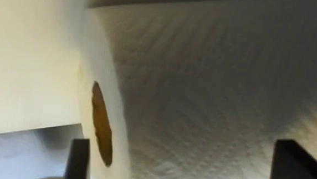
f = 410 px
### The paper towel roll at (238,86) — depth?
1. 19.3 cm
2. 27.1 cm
1. 19.3 cm

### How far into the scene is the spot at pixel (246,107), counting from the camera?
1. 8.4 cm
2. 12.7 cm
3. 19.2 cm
3. 19.2 cm

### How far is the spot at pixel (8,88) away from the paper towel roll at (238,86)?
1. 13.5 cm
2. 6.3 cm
1. 13.5 cm

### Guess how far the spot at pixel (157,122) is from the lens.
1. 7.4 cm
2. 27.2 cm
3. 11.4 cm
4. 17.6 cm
4. 17.6 cm

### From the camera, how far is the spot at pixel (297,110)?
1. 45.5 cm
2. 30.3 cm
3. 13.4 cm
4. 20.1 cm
4. 20.1 cm

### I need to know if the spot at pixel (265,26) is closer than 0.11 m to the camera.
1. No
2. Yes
1. No

